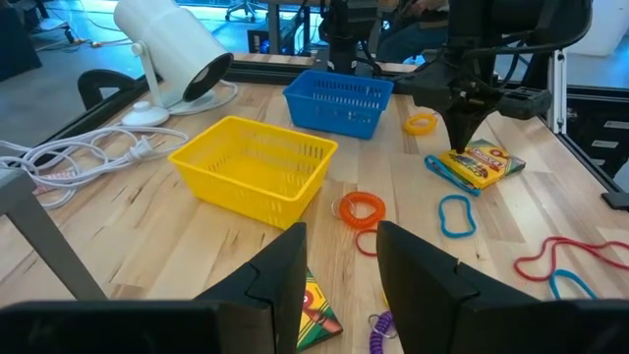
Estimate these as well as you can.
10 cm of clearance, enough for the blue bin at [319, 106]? No
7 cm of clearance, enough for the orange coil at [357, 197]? Yes
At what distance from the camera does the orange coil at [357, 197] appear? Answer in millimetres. Approximately 371 mm
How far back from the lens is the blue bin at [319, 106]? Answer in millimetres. Approximately 466 mm
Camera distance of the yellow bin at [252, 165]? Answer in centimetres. Approximately 41.5 cm
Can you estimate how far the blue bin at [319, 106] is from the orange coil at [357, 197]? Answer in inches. Approximately 6.5 in
